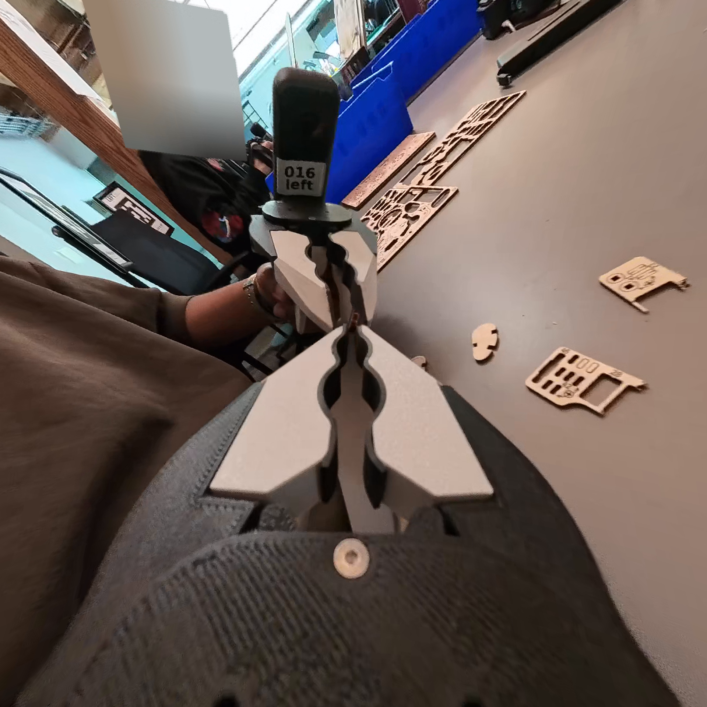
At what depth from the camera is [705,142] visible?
0.584 feet

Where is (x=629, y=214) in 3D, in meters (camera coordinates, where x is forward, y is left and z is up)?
(0.182, -0.169, 0.085)

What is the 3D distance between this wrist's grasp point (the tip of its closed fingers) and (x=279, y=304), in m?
0.153

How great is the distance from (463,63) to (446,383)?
0.764 metres

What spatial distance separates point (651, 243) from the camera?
0.163 meters

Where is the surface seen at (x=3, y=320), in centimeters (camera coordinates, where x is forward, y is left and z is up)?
(22.7, 26.8, 2.5)

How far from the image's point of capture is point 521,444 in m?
0.145

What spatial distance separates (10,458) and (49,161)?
612.7 centimetres

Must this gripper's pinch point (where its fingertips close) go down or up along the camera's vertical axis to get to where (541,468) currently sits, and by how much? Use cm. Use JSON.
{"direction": "down", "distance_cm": 6.7}

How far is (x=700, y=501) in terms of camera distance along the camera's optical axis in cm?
10.1

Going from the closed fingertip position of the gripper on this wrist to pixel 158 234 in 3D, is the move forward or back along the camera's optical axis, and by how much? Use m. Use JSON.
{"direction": "forward", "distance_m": 1.229}

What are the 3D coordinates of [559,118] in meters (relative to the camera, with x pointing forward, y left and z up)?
(0.289, -0.200, 0.229)

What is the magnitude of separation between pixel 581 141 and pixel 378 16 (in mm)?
4311

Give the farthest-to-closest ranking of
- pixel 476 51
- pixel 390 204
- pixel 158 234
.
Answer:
pixel 158 234 > pixel 476 51 > pixel 390 204

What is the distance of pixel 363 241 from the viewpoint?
0.219 m

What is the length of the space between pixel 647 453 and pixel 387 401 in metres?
0.112

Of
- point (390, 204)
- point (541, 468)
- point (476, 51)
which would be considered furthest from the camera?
point (476, 51)

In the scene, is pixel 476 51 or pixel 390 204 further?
pixel 476 51

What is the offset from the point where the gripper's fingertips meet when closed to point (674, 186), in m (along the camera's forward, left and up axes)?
(0.021, -0.188, 0.083)

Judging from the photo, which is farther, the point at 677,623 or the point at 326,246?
the point at 326,246

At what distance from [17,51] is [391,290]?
6.700 ft

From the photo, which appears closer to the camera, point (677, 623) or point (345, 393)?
point (677, 623)

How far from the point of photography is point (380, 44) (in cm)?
257.8

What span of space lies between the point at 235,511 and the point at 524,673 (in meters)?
0.052

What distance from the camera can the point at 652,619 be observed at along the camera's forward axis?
94mm

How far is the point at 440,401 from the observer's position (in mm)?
88

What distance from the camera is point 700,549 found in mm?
96
